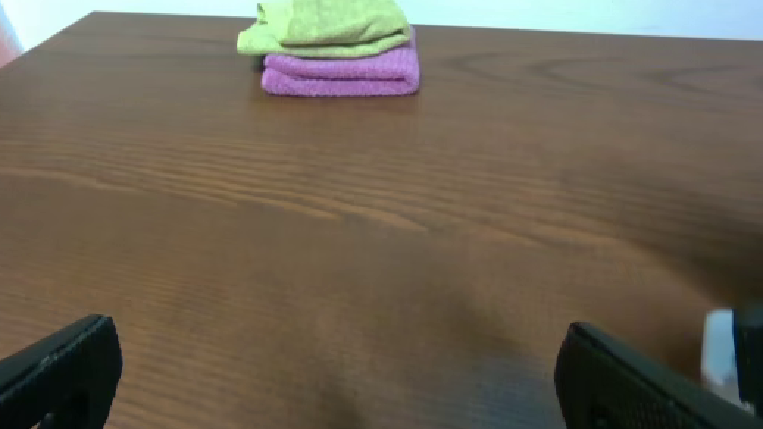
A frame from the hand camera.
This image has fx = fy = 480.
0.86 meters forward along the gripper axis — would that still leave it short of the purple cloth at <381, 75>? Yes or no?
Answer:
no
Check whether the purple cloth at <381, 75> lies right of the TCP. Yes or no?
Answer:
yes
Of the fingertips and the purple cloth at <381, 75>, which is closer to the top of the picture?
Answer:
the purple cloth at <381, 75>
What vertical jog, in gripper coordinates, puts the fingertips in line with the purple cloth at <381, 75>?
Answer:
down 0.040 meters
